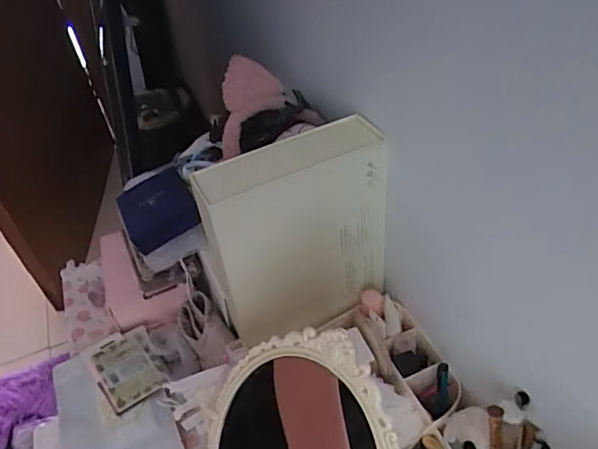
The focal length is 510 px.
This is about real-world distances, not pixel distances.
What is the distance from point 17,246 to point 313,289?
89.1 centimetres

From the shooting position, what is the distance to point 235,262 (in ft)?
1.808

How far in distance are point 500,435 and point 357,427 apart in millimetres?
325

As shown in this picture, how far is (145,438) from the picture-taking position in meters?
0.549

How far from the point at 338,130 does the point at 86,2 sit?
1.070m

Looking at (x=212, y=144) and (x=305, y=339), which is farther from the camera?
(x=212, y=144)

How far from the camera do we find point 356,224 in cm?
54.3

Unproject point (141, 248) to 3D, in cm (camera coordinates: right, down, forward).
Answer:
(-19.8, 3.1, 64.3)

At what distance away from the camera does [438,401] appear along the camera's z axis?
0.537 metres

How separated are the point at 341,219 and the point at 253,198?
0.108 meters

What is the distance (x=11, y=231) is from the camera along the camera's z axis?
116.0cm

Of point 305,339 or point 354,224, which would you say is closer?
point 305,339

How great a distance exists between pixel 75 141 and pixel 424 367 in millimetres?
899

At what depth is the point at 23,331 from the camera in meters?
1.798

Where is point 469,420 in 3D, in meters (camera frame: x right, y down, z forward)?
(0.153, 0.176, 0.457)

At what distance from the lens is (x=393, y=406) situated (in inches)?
20.38

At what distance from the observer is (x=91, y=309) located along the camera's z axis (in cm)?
75.4

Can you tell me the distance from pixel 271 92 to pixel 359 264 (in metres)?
0.220

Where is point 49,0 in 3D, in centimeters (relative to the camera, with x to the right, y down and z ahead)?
(-75.7, -67.9, 154.6)

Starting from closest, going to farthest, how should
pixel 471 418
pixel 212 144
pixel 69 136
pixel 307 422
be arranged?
pixel 471 418
pixel 307 422
pixel 212 144
pixel 69 136

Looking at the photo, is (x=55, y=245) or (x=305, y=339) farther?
(x=55, y=245)

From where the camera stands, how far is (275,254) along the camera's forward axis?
1.809 ft

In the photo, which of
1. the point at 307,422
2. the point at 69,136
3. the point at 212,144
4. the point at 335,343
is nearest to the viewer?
the point at 335,343
